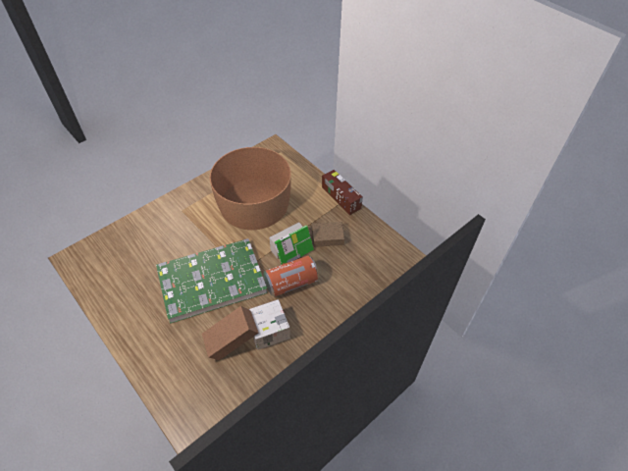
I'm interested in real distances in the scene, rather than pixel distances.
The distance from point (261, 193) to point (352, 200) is 26.8 cm.
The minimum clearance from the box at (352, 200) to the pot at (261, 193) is 9.7 cm.
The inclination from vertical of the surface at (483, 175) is 0 deg.
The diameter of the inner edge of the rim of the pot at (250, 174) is 20.8 cm.
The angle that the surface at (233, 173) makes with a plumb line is 6 deg.
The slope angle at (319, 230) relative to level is 0 deg.
